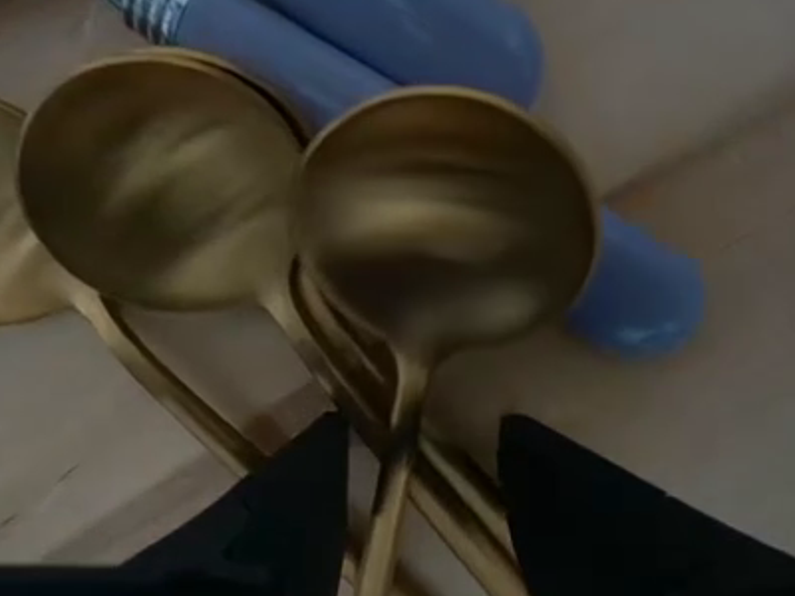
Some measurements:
claw tip to the gold spoon at (442,223) distance (centimetres) ... 4.3
